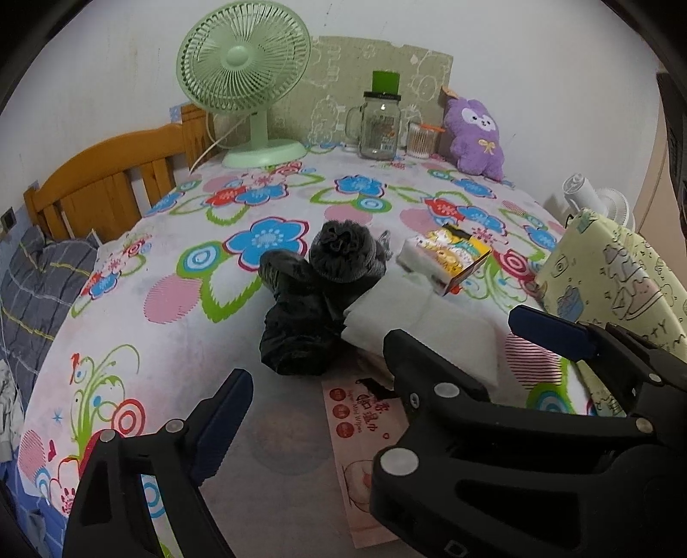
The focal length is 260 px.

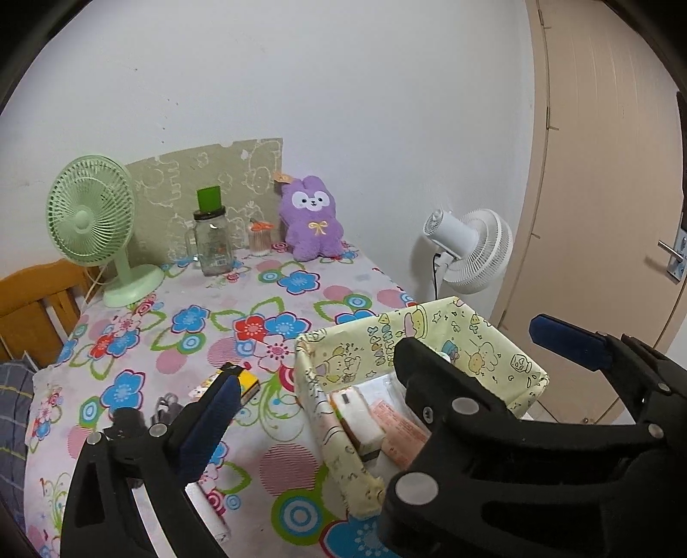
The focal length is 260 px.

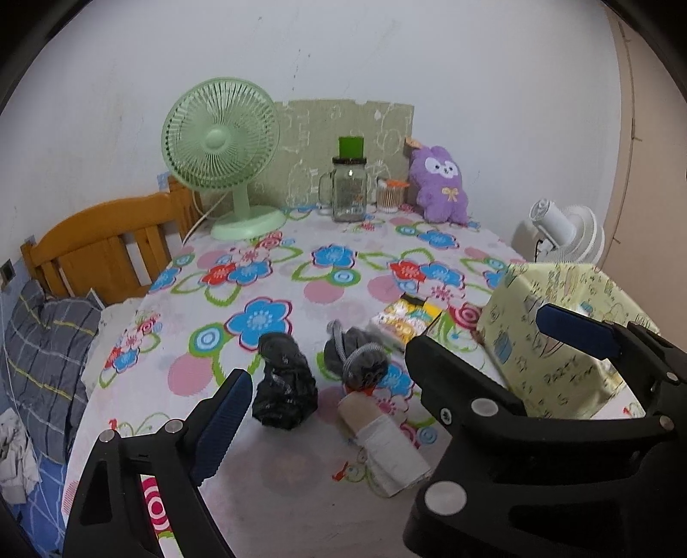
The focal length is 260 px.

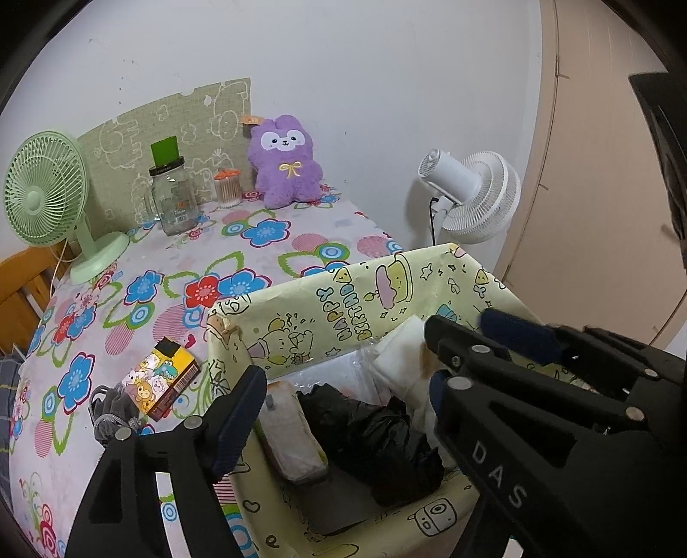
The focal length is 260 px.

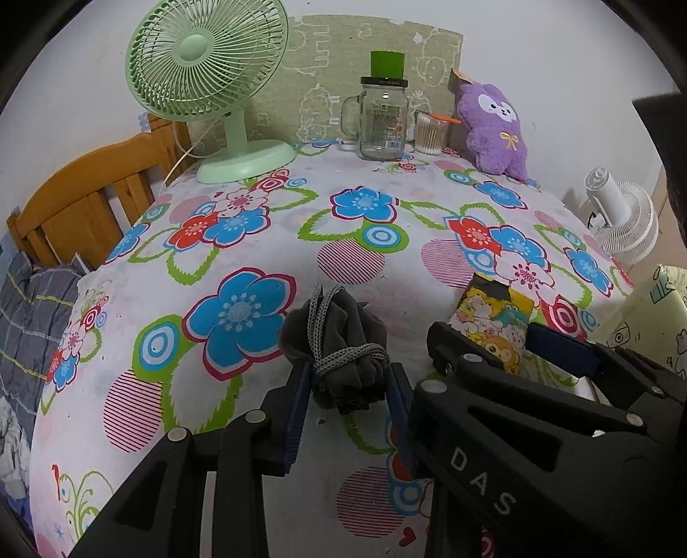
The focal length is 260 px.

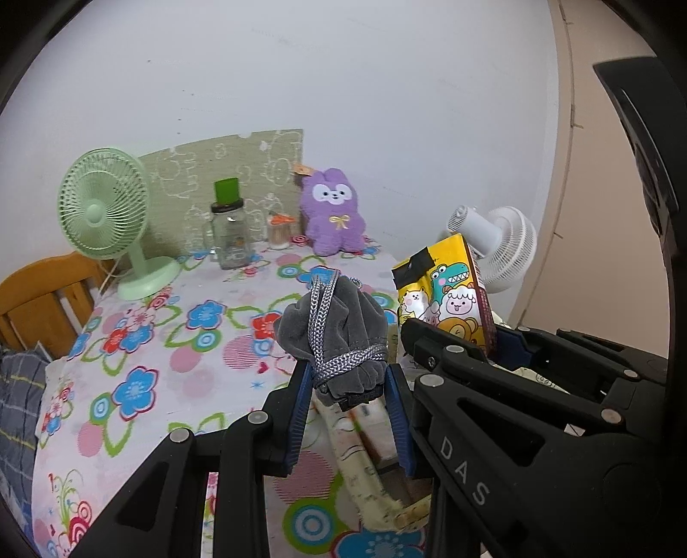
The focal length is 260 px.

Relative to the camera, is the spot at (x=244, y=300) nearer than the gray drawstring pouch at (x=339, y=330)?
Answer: no
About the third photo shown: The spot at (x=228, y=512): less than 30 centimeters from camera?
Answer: yes
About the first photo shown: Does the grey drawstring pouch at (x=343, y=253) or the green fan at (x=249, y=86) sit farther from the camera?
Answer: Farther: the green fan
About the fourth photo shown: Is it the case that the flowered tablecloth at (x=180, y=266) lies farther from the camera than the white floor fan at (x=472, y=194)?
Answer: no
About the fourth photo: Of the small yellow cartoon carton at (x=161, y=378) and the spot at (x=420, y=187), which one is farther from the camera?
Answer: The spot at (x=420, y=187) is further away.
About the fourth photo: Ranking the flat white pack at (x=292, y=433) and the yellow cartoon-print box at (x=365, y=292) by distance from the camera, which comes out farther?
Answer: The yellow cartoon-print box is farther.
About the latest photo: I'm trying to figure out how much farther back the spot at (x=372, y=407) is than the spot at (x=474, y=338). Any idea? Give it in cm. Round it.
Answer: My estimate is 8 centimeters.
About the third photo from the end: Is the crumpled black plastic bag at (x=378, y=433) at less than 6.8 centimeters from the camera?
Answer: no
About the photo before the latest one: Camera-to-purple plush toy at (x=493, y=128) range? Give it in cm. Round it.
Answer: Looks like 34 centimeters.
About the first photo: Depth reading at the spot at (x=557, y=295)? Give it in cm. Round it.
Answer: I'd estimate 18 centimeters.
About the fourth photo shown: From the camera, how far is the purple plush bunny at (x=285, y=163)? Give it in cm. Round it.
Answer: Looks like 45 centimeters.
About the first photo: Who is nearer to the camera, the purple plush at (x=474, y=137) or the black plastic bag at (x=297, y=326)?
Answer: The black plastic bag is nearer.
